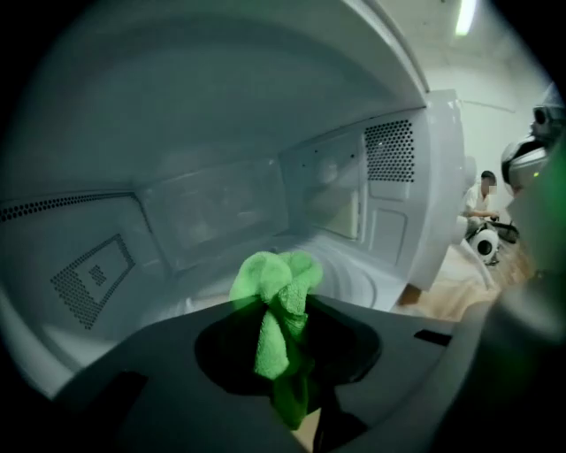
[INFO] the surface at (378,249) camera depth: 14.1 centimeters.
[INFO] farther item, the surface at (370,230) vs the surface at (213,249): The surface at (213,249).
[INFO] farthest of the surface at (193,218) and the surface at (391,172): The surface at (193,218).
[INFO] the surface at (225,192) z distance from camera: 23.9 centimeters.
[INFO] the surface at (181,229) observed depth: 21.3 centimeters.
